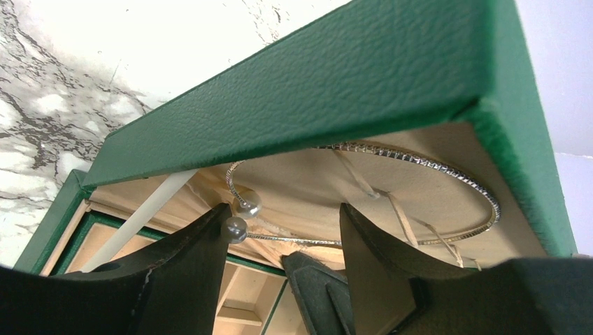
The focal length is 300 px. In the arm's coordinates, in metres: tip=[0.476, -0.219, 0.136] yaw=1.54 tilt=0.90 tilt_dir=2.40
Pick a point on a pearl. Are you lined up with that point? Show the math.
Pearl: at (233, 228)
Where the gripper would land if lowered straight down: (260, 198)
Offset right in the image ≈ -0.024 m
Offset up in the image ≈ -0.007 m
Image right, in the arm's axes = (cos(yaw), sin(yaw)) = (cos(1.54), sin(1.54)) = (0.031, 1.000)
Image up, in the arm's axes = (-sin(yaw), cos(yaw)) = (-1.000, 0.031)
Move = offset right * image right + offset up * image up = -0.024 * (0.031, 1.000) + (-0.007) * (-1.000, 0.031) = (0.006, -0.024) m
Goal = tip + move = (0.476, -0.219) + (0.006, -0.024) = (0.482, -0.243) m
Distance to move = sqrt(0.006^2 + (-0.024)^2) = 0.025 m
Lined up (within 0.02 m)? 0.025 >= 0.02, so no
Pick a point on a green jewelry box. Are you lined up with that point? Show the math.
Green jewelry box: at (404, 70)
Where the gripper would land if lowered straight down: (260, 198)
Offset right in the image ≈ -0.031 m, after correcting for the viewing angle (in raw pixels, the point is right of the landing spot)
Offset up in the image ≈ 0.058 m
Image right, in the arm's axes = (cos(yaw), sin(yaw)) = (cos(1.54), sin(1.54)) = (0.031, 1.000)
Image up, in the arm's axes = (-sin(yaw), cos(yaw)) = (-1.000, 0.031)
Move = offset right * image right + offset up * image up = -0.031 * (0.031, 1.000) + 0.058 * (-1.000, 0.031) = (-0.059, -0.029) m
Goal = tip + move = (0.476, -0.219) + (-0.059, -0.029) = (0.417, -0.248) m
Distance to move = sqrt((-0.059)^2 + (-0.029)^2) = 0.066 m
Lined up (within 0.02 m)? 0.066 >= 0.02, so no
